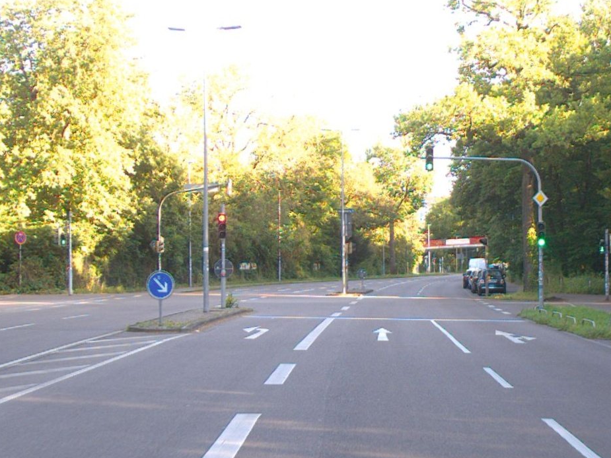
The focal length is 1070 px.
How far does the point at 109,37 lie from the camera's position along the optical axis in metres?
53.2

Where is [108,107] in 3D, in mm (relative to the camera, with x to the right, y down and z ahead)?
(-10113, -5975, 55972)

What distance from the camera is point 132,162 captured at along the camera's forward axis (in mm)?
61600

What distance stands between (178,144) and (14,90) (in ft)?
76.9

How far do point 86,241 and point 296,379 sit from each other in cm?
4282

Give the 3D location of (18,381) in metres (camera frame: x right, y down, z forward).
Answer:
(-3.86, 1.96, 14.60)

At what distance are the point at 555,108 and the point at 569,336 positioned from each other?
109ft

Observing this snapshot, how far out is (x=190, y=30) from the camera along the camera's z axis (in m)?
34.1

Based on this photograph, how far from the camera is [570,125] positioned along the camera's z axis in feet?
164

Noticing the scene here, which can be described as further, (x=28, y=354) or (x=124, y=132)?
(x=124, y=132)

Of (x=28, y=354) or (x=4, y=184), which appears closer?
(x=28, y=354)

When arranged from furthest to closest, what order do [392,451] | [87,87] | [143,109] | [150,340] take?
[143,109]
[87,87]
[150,340]
[392,451]

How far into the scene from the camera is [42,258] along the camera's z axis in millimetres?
55701

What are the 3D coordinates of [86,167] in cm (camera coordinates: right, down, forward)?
(-1109, -295, 5538)

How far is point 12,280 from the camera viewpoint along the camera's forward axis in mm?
54157

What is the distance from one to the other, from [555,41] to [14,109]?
28549 millimetres

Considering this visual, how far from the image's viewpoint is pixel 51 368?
16.3 meters

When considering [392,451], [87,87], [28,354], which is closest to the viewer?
[392,451]

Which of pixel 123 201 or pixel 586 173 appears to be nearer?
pixel 123 201

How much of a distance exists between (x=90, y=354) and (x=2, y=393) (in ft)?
19.1

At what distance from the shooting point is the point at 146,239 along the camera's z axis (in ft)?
229

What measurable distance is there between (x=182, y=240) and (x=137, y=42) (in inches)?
803

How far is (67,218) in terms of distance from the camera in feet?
204
